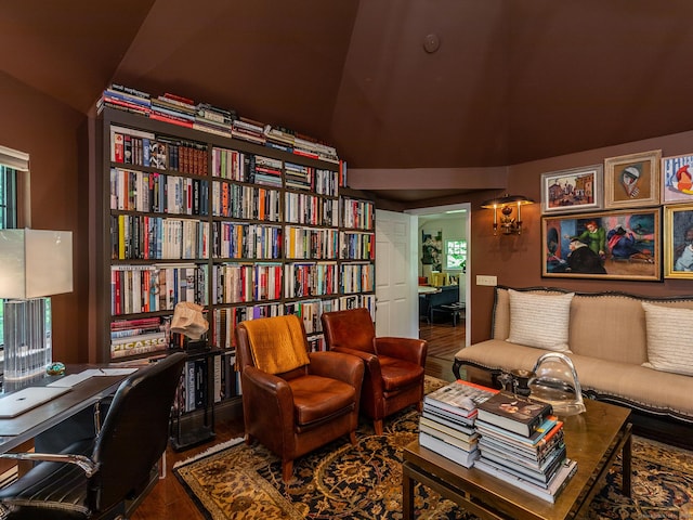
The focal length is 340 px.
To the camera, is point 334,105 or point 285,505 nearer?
point 285,505

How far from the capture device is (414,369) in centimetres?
284

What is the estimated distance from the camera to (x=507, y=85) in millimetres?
3078

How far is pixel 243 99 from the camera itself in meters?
2.91

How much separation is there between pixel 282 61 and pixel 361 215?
182 centimetres

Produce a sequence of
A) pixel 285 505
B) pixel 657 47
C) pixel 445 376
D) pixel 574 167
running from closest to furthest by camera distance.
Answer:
pixel 285 505 < pixel 657 47 < pixel 574 167 < pixel 445 376

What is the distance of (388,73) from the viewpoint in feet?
10.2

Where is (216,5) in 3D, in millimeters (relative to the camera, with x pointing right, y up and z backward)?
(-879, 1710, -2271)

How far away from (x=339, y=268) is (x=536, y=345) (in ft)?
6.83

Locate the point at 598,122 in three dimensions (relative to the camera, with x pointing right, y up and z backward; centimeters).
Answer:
(225, 122, -302)

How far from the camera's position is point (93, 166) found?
2.38 metres

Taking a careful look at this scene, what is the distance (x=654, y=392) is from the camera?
2.29 m

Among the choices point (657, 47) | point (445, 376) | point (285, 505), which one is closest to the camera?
point (285, 505)

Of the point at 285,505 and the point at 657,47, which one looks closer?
the point at 285,505

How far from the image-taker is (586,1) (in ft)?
7.73

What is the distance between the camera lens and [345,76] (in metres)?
3.21

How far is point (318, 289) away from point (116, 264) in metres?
1.80

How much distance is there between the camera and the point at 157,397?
1401 mm

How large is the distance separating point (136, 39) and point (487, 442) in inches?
121

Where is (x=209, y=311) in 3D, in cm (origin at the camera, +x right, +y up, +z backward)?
(-112, -42, -276)

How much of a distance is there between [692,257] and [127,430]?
13.0 ft

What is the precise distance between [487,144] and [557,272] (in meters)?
1.52

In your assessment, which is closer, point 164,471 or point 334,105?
point 164,471
